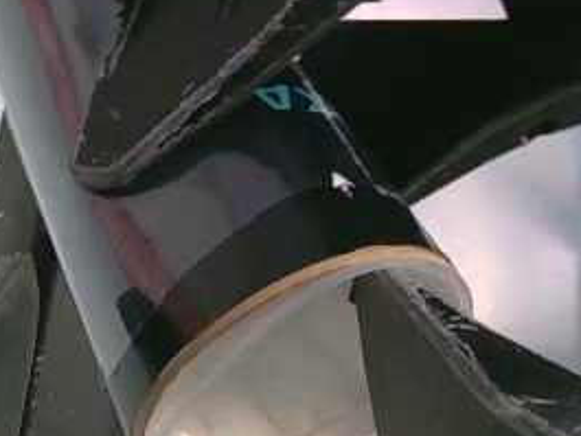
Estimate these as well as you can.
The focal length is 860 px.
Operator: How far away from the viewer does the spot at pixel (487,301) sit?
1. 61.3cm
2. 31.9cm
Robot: 1
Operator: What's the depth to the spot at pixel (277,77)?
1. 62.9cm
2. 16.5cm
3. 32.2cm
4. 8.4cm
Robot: 2
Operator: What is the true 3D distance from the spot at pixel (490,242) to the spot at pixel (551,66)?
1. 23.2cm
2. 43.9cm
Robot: 2
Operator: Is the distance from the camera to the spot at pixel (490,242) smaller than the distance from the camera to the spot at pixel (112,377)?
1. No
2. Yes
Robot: 1
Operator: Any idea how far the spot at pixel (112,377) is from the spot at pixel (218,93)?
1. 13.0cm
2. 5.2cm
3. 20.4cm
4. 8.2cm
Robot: 2
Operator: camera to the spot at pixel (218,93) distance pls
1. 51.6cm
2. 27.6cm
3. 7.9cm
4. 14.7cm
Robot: 4
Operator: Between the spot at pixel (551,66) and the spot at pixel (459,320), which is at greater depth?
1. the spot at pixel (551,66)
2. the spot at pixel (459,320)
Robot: 1
